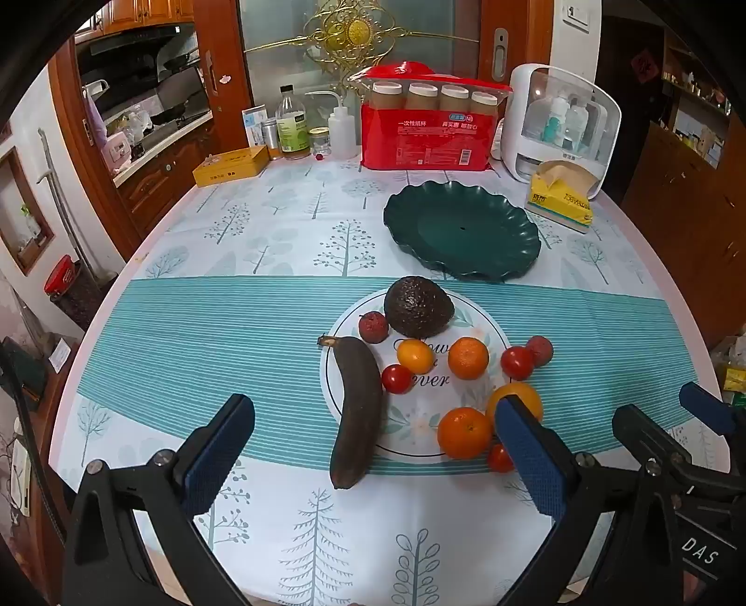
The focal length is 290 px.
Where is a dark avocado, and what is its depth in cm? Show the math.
Position in the image: (417, 306)
Edges: (391, 285), (442, 331)
Size in pixels = √((442 − 391)² + (331 − 285)²) = 69 px
Actual size ≈ 6.9 cm
Distance from the camera = focal length × actual size / size in pixels = 290 × 6.9 / 69 = 29.0 cm
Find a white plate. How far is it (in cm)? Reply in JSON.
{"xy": [422, 420], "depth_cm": 24.8}
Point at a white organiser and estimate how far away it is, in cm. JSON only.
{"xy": [564, 121], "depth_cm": 43.3}
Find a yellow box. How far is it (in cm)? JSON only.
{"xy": [231, 166], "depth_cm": 55.1}
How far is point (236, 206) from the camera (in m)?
0.494
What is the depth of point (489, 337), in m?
0.299
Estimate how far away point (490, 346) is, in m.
0.292
